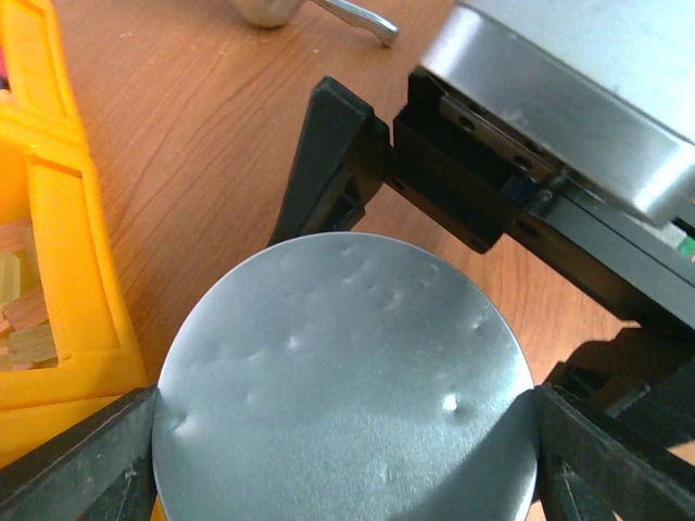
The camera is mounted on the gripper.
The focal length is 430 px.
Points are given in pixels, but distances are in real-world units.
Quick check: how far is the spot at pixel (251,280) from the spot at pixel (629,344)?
~108 mm
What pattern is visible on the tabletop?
The tabletop has a wood-grain pattern.
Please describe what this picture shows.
A dented, round silver object is positioned between black gripper fingers, with a yellow plastic container at the left and a metal utensil at the top, all above a brown surface.
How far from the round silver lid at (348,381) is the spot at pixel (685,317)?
That's roughly 83 mm.
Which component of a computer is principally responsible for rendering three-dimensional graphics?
The graphics processing unit (GPU)
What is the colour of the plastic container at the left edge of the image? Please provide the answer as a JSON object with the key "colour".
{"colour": "yellow"}
